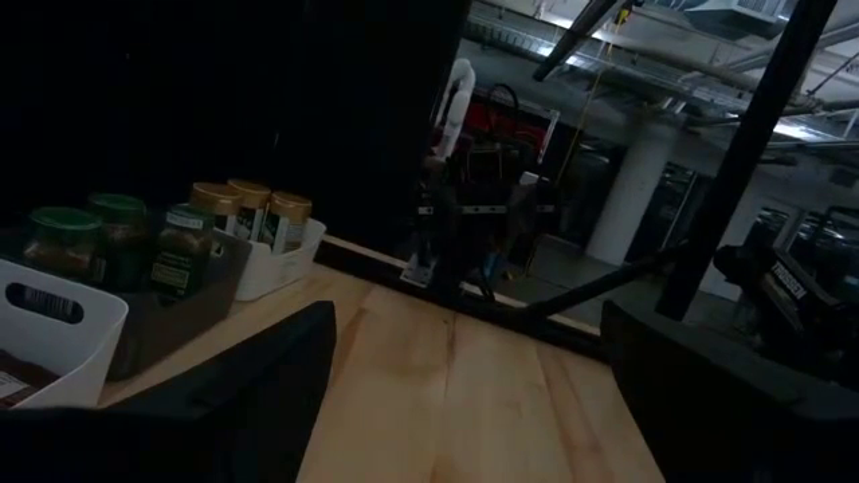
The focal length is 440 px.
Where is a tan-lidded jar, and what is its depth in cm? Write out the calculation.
Position in the image: (290, 207)
Opposite edges: (266, 220), (304, 230)
Size in the image = sqrt((304 - 266)**2 + (230 - 220)**2) = 39 px
True size ~ 5.5 cm
Distance = focal length * true size / size in the image = 440 * 5.5 / 39 = 62.1 cm
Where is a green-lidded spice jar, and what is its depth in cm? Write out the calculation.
Position in the image: (183, 243)
Opposite edges: (157, 247), (208, 257)
Size in the image = sqrt((208 - 157)**2 + (257 - 247)**2) = 52 px
True size ~ 6.3 cm
Distance = focal length * true size / size in the image = 440 * 6.3 / 52 = 53.3 cm
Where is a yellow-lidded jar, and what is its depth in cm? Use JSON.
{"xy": [216, 199], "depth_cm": 52.5}
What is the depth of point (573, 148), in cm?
447.3
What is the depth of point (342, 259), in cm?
77.3
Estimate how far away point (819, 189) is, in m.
4.02
